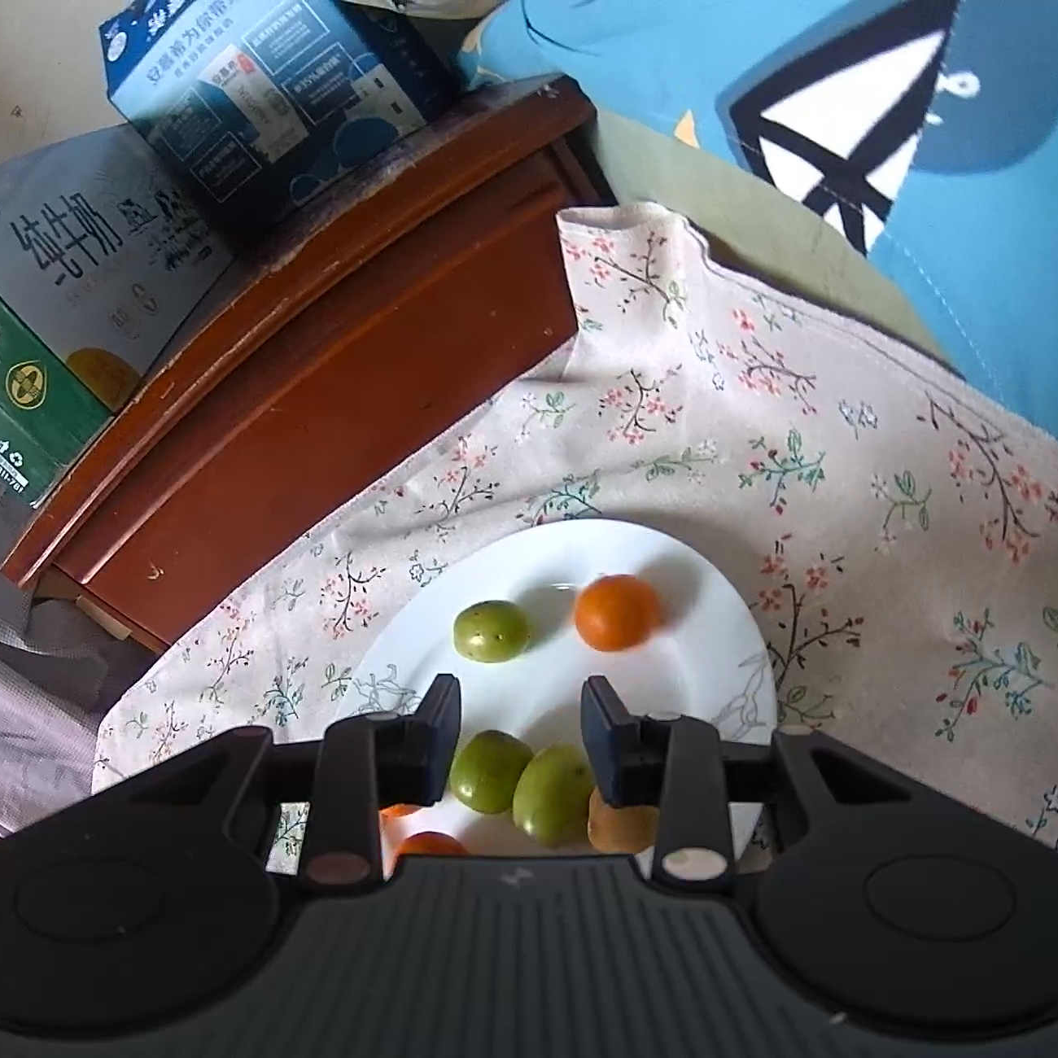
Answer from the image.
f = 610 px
Test: the orange near (x=615, y=611) width greater than 0.69 inches? Write 1 for yes and 0 for no.
Answer:
1
Range to the orange near (x=615, y=611) in inches? Round it. Don't use digits.
Answer:
Nine inches.
What's the camera's distance to the white plate near (x=706, y=666) in inches? Round it. Don't use digits.
Answer:
Eight inches.
